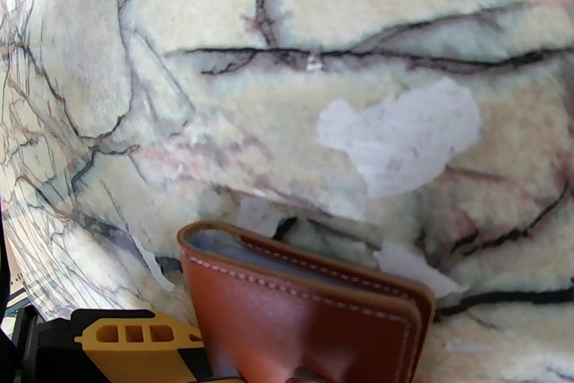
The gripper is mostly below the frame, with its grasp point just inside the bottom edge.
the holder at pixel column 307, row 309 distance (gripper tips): 2.2 centimetres
